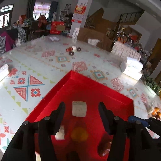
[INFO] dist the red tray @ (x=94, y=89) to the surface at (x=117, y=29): 319.4 cm.
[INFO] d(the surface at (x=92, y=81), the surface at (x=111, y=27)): 401.8 cm.
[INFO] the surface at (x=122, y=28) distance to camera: 199.2 cm.
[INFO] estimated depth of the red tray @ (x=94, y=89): 23.9 cm.
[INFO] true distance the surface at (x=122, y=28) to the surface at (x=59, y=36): 262.0 cm.
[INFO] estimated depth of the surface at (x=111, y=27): 286.1 cm.
